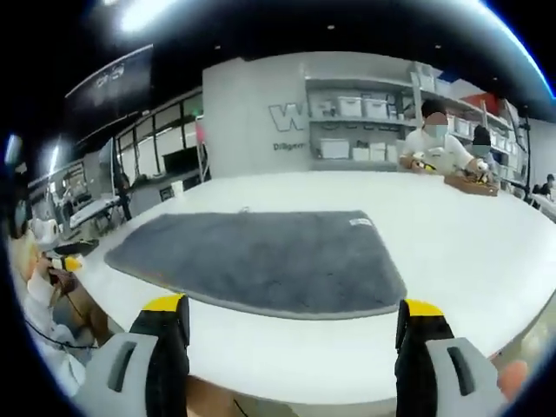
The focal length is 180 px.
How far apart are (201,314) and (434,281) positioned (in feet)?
1.142

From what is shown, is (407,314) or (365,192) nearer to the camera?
(407,314)

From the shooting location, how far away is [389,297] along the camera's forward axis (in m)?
0.198

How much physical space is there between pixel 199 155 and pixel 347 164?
227.6 cm

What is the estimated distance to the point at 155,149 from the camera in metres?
3.446

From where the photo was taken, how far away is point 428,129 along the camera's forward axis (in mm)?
985

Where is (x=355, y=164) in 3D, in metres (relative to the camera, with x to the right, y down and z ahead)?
(0.915, -0.705, 2.299)

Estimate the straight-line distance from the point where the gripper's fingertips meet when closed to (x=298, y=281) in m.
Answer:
0.130

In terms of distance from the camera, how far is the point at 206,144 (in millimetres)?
2678

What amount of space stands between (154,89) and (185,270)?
15.322 ft

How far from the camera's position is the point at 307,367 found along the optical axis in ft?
0.447

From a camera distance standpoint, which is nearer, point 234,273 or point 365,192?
point 234,273

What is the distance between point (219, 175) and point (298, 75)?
7.085 ft

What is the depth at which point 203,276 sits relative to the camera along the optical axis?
0.271 meters

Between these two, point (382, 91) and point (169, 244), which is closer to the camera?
point (169, 244)

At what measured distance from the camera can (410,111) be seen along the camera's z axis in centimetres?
211.8

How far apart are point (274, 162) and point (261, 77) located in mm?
1491

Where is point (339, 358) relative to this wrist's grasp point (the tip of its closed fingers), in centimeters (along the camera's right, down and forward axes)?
(4.1, 8.9, 1.3)

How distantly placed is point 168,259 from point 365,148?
2598 millimetres

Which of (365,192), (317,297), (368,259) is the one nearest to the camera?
(317,297)

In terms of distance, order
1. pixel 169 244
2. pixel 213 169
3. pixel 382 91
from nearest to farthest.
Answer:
pixel 169 244
pixel 382 91
pixel 213 169

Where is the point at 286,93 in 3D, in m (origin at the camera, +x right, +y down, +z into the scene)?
(-0.028, -1.926, 2.402)

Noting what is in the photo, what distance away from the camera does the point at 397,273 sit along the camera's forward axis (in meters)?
0.239

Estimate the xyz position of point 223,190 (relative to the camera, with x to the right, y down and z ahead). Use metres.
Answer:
(-0.330, -0.134, 0.897)

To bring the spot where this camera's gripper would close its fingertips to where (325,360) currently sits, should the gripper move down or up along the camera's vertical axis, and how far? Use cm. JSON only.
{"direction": "down", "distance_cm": 9.0}

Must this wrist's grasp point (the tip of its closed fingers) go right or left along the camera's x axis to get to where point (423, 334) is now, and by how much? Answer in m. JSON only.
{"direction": "right", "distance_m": 0.052}

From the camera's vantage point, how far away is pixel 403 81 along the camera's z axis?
193.7 cm
